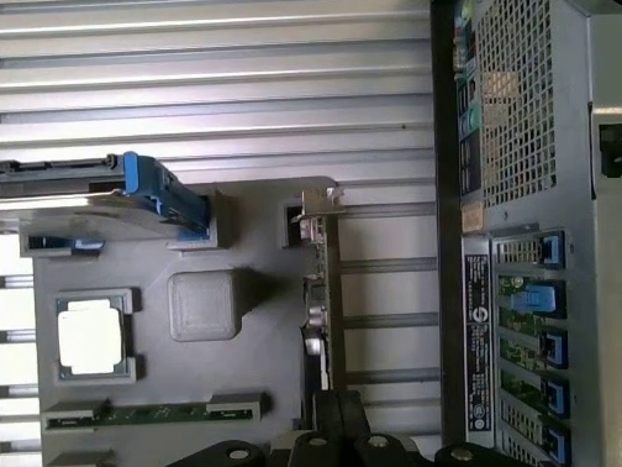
**Does the gpu at (x=316, y=308) appear closer to the camera than the point at (x=564, y=172) in this picture?**
no

**How far does the processor chip at (x=91, y=335) lie from the point of view of this shot, in inches? A rough figure will do. Digits only.**
13

**The open computer case at (x=525, y=203) is it farther from camera than the blue-framed hard drive at (x=67, y=195)?**
yes

**Guess how far the grey tray at (x=201, y=368) is from the lens. In inches, please. A rough figure will do. Digits only.**
13

**camera to the point at (x=128, y=240) distance pls
In inches, please. A rough figure will do. Digits only.**
13

**Tell me the distance from the viewpoint to the point at (x=543, y=177). In inches, please. A rough figure will do. Digits only.**
8

**I'd like to know the distance between the grey tray at (x=201, y=368) and the processor chip at (x=91, y=335). In inches, please. A rough figure will do. Digits only.**
3

**Estimate the real-world distance between the blue-framed hard drive at (x=67, y=195) and the open computer case at (x=525, y=203). In inches, please. A rough figure will do. Digits only.**
8

